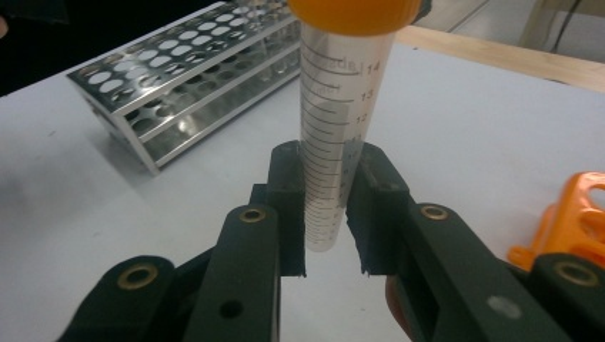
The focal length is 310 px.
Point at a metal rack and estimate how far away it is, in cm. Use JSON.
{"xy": [164, 90], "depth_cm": 25.2}
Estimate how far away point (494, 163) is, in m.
0.250
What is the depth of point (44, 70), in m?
0.478
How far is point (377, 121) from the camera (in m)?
0.301
